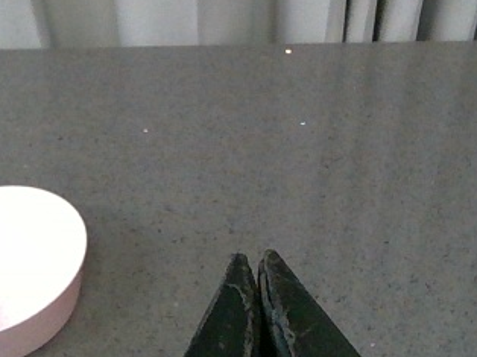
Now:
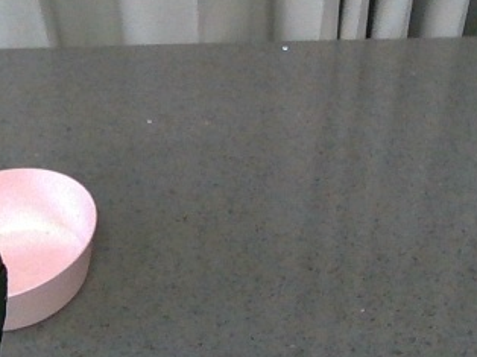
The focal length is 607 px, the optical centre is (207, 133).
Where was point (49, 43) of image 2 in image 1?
[41, 44]
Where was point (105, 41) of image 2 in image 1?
[101, 43]
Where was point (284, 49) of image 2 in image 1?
[287, 52]
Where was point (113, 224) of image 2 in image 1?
[105, 244]
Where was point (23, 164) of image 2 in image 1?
[11, 178]
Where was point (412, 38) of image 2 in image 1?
[421, 42]
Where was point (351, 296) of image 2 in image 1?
[360, 329]
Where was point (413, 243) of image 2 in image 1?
[426, 269]
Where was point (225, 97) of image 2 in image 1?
[226, 105]
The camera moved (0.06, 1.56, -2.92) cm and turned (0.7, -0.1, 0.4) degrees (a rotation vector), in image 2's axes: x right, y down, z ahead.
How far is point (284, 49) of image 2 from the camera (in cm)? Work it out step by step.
Same point in image 1: (287, 52)
Lens distortion: small
With the camera's turn undone = (287, 52) rotated by (-0.7, 0.1, -0.4) degrees = (287, 59)
Disparity in y = 59 - 49 = 10 px
Pixels from centre = 59 - 133 = -74 px
Depth = (focal length * move down - pixels from centre * move ahead) / disparity = (607 * 1.56 - (-74) * (-2.92)) / 10 = (946.92 - 216.08) / 10 = 730.84 / 10 = 73.1 cm
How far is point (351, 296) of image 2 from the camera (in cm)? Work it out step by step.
Same point in image 1: (360, 329)
Lens distortion: small
With the camera's turn undone = (360, 329) rotated by (-0.7, 0.1, -0.4) degrees = (363, 336)
Disparity in y = 336 - 296 = 40 px
Pixels from centre = 336 - 133 = 203 px
Depth = (focal length * move down - pixels from centre * move ahead) / disparity = (607 * 1.56 - 203 * (-2.92)) / 40 = (946.92 - (-592.76)) / 40 = 1539.68 / 40 = 38.5 cm
